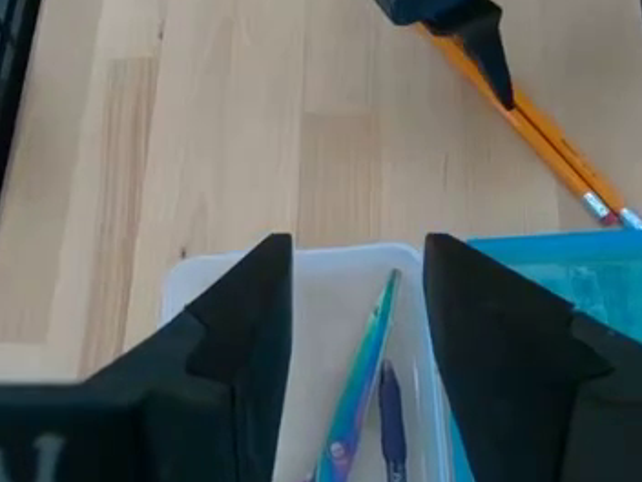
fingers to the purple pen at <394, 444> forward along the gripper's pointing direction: 126 millimetres
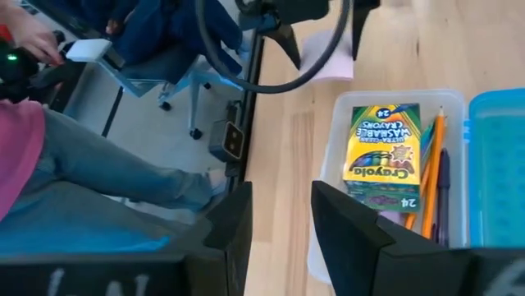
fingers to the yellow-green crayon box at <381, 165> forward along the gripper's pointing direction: 149 millimetres
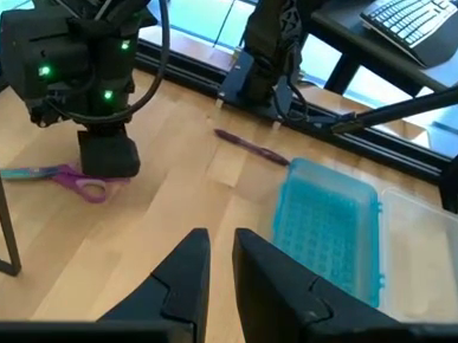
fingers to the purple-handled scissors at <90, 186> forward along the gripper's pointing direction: 367 millimetres
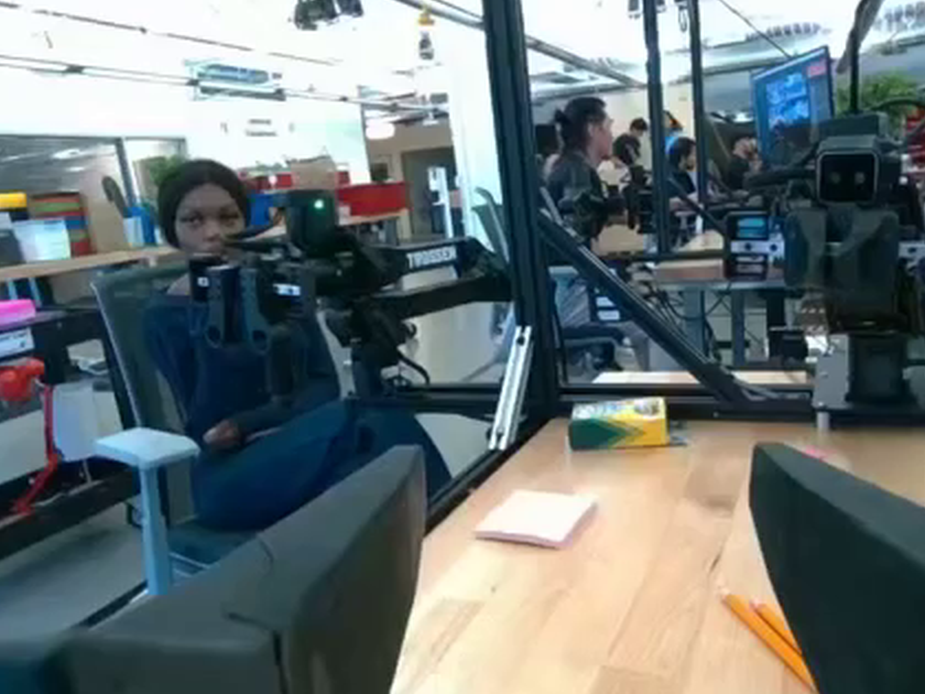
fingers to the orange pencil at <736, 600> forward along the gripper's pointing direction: 270 millimetres
